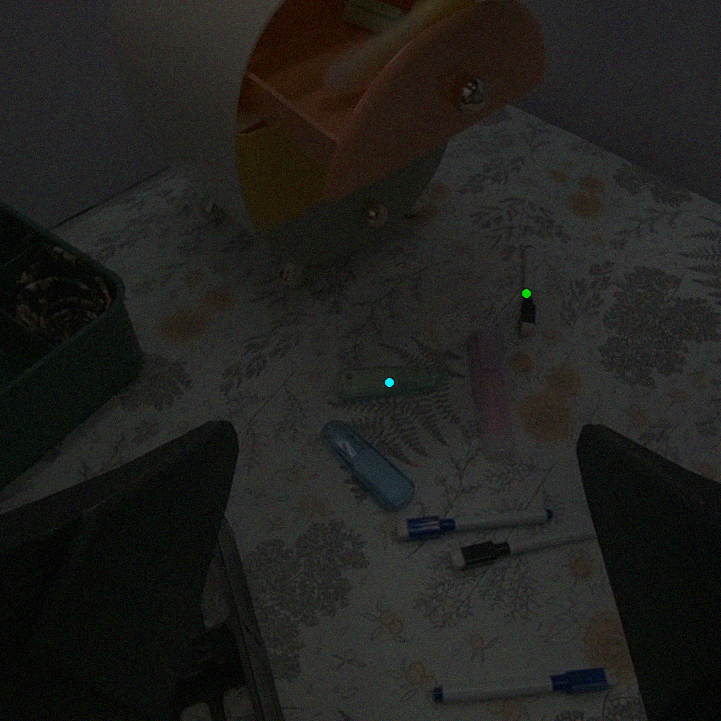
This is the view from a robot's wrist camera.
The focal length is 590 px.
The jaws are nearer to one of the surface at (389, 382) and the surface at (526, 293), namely the surface at (389, 382).
